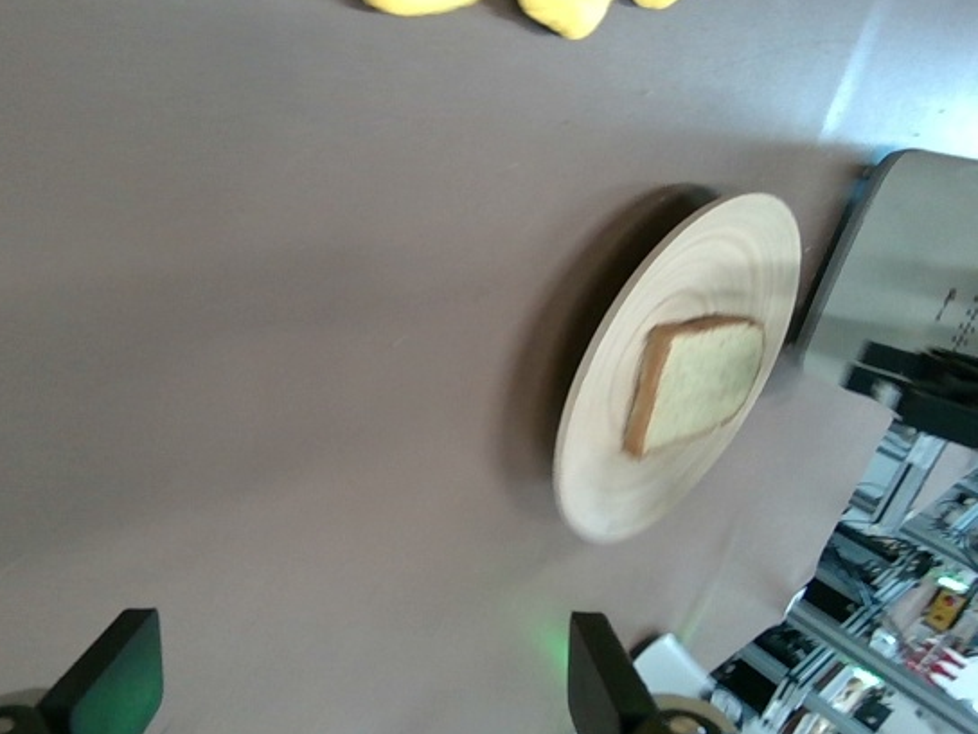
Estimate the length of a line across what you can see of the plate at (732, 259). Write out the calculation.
Actual size: about 29.8 cm
Edge pixels: (581, 535), (771, 194)
Size in pixels = sqrt((771 - 581)^2 + (535 - 194)^2) = 390 px
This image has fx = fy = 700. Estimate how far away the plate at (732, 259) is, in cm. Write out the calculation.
Distance = focal length * actual size / size in pixels = 700 * 29.8 / 390 = 53.5 cm
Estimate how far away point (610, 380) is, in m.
0.534
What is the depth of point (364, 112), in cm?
32.2
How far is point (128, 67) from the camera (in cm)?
25.4
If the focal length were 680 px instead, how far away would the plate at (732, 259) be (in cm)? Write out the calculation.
Distance = focal length * actual size / size in pixels = 680 * 29.8 / 390 = 52.0 cm
